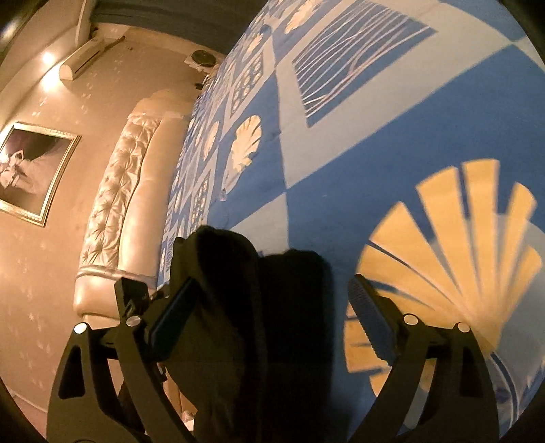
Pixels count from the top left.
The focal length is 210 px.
(1) Is it the spot at pixel column 248, row 211 or the spot at pixel column 203, row 73 that's farther from the camera? Answer in a sentence.
Solution: In terms of distance to the camera, between the spot at pixel column 248, row 211 and the spot at pixel column 203, row 73 the larger belongs to the spot at pixel column 203, row 73.
(2) For the spot at pixel column 433, row 272 and the spot at pixel column 368, row 148, whose distance to the camera is larger? Answer in a sentence.
Solution: When the spot at pixel column 433, row 272 and the spot at pixel column 368, row 148 are compared by camera distance, the farther is the spot at pixel column 368, row 148.
(3) Give me the depth of the spot at pixel column 162, row 121. Answer in a sentence.
Solution: From the lens, the spot at pixel column 162, row 121 is about 137.7 centimeters away.
(4) Estimate depth: the spot at pixel column 171, row 190. Answer in a sentence.
Solution: The depth of the spot at pixel column 171, row 190 is 123.2 centimeters.
(5) Guess how far the spot at pixel column 376, row 277 is from the lens. Answer in a sentence.
Solution: In camera coordinates, the spot at pixel column 376, row 277 has a depth of 10.2 centimeters.
